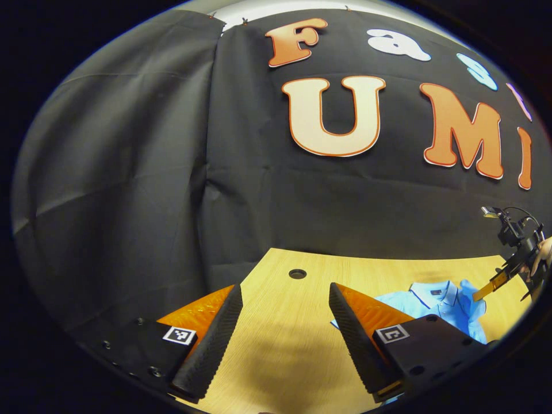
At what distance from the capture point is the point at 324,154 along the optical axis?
0.546m

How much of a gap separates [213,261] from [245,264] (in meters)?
0.134

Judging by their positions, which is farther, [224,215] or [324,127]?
[224,215]

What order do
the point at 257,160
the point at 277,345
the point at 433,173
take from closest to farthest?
the point at 277,345
the point at 433,173
the point at 257,160

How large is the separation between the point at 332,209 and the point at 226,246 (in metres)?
0.425

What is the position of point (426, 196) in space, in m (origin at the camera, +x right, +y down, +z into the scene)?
(0.472, -0.042, 0.435)

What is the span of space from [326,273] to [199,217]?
1.586 feet

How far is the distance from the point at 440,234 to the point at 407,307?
0.317 m

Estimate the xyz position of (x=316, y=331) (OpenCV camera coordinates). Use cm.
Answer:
(8.7, 31.8, 31.8)

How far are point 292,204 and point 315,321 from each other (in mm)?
432

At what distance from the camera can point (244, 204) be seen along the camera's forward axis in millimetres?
664

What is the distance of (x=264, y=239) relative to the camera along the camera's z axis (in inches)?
27.98

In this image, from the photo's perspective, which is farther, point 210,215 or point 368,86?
point 210,215

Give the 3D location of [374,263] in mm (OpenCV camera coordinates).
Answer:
(350, 229, 560)

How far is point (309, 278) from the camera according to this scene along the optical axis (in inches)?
21.12

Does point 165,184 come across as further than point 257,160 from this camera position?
No

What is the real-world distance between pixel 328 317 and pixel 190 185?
22.92 inches

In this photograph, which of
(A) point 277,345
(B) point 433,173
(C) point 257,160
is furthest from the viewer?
(C) point 257,160

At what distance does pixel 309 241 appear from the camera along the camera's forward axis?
0.659 meters

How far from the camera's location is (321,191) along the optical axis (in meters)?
0.586

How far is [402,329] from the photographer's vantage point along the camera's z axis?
0.181 feet

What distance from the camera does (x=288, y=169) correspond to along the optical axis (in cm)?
61.6

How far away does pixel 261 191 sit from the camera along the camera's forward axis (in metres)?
0.668
